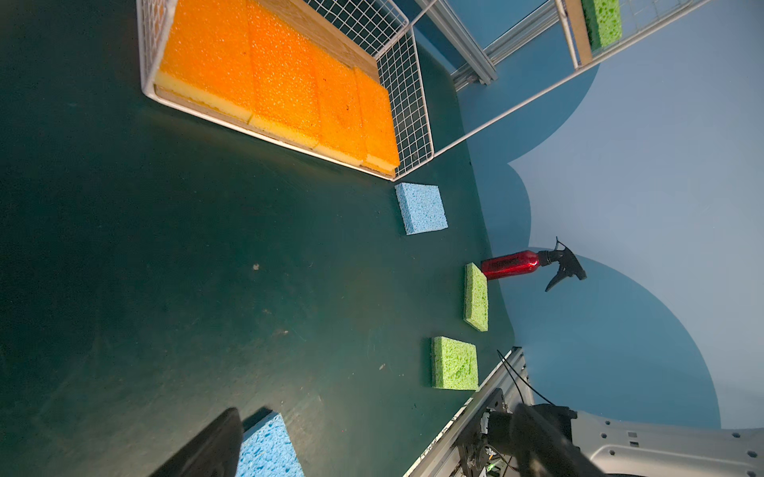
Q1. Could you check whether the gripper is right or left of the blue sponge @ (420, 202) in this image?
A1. left

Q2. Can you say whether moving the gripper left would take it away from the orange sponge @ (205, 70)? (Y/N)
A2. N

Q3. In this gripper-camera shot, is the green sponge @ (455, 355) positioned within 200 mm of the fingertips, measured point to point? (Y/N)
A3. N

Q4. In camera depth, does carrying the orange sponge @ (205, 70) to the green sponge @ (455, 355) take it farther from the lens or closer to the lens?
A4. farther

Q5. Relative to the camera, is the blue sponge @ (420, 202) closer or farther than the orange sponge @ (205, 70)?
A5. farther

